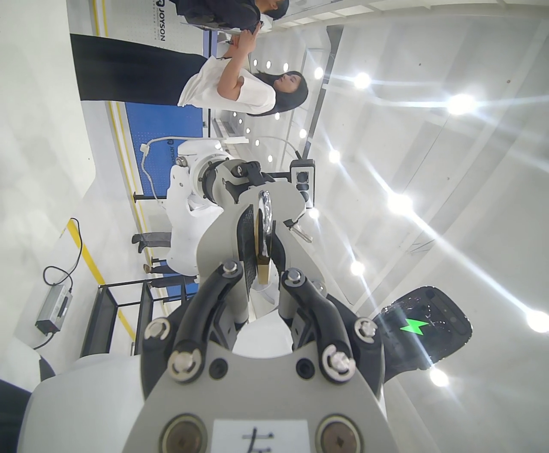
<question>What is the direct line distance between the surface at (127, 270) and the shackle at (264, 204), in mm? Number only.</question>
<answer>3353</answer>
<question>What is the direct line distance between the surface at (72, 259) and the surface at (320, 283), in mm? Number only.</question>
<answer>2089</answer>
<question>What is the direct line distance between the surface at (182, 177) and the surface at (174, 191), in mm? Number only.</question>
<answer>39</answer>
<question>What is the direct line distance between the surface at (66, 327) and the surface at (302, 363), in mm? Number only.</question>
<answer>2006</answer>
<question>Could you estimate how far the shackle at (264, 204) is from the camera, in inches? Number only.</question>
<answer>4.6</answer>
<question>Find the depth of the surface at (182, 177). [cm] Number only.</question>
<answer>33.5</answer>
